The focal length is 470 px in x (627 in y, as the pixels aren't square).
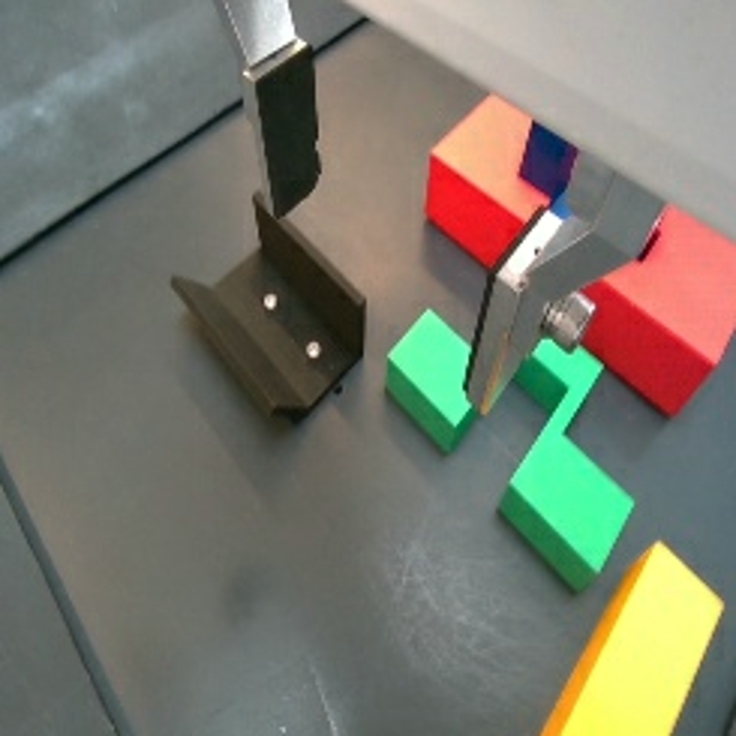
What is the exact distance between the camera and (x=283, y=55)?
14.6cm

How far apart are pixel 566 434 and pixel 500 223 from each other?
0.427 ft

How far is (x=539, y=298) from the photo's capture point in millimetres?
113

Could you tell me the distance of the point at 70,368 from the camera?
352mm

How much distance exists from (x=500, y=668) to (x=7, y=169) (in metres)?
0.480

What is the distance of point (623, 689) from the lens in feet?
0.762

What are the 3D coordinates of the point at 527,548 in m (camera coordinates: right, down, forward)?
(0.101, 0.086, 0.299)

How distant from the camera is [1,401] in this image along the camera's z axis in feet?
1.111

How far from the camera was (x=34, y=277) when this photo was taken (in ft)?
1.282

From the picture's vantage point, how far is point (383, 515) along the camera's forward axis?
1.007 feet

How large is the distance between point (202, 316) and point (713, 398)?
37.5 centimetres

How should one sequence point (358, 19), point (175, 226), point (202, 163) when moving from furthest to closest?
point (358, 19)
point (202, 163)
point (175, 226)

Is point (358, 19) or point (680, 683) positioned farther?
point (358, 19)

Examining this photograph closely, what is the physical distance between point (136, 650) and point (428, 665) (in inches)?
6.70

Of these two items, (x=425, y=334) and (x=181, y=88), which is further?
(x=181, y=88)

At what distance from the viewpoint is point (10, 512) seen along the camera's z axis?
28.6cm

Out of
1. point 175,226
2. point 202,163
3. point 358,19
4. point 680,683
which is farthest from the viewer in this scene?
point 358,19

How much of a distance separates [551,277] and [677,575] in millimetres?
220

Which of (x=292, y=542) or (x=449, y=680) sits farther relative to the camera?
(x=292, y=542)

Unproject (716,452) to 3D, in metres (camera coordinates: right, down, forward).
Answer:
(0.244, 0.044, 0.332)

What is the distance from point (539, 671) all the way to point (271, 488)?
0.183m

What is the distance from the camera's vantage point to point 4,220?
1.292 feet

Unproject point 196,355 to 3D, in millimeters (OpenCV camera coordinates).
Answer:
(-132, -7, 358)
